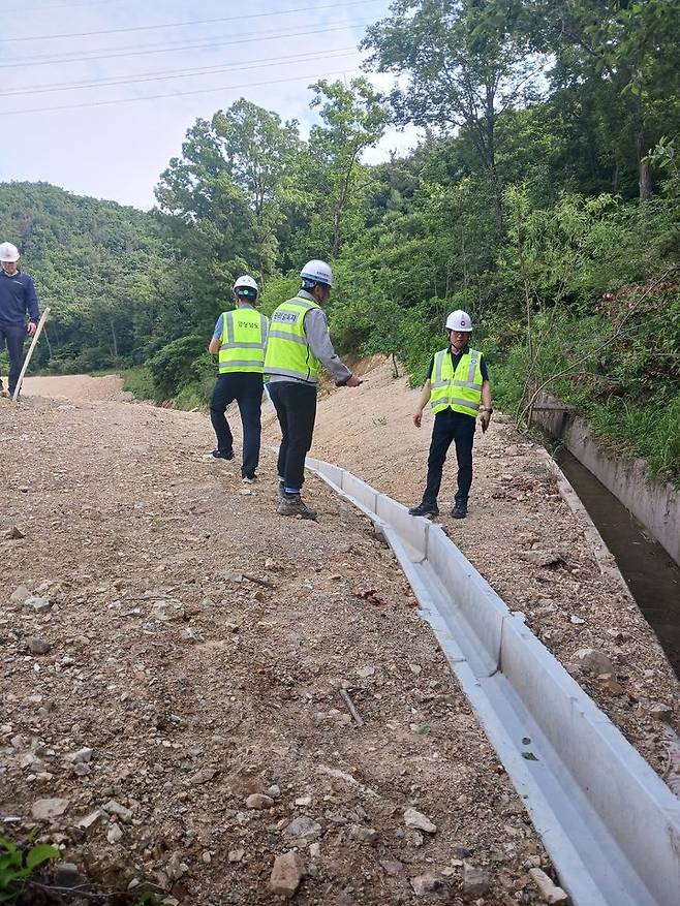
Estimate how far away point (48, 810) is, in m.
1.84
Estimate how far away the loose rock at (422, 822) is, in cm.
207.8
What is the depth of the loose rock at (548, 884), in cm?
183.7
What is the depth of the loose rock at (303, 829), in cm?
199.0
